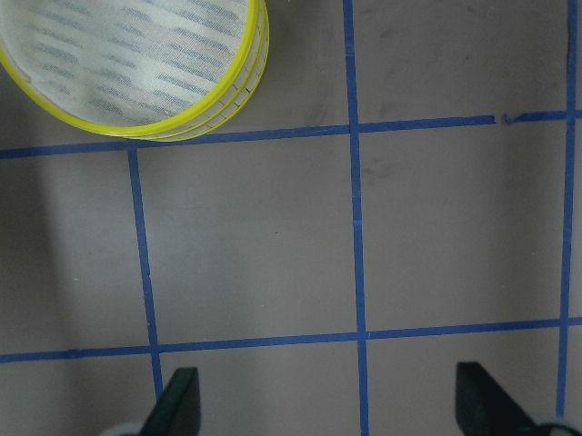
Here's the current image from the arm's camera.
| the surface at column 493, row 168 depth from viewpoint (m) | 0.464 |
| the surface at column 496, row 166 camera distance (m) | 0.464 |
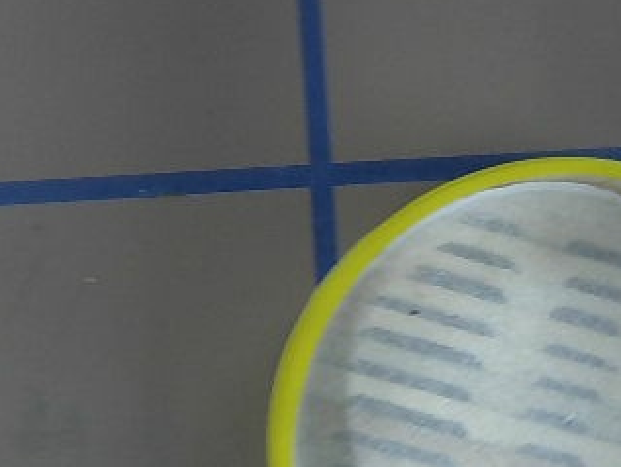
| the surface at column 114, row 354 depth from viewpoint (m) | 0.377 |
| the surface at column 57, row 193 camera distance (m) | 0.383 |
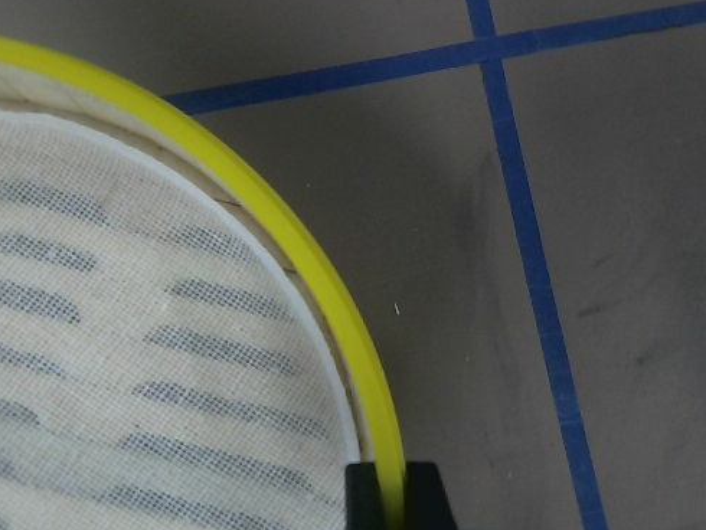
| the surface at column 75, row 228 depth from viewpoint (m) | 0.215 |
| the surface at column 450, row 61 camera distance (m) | 0.283 |
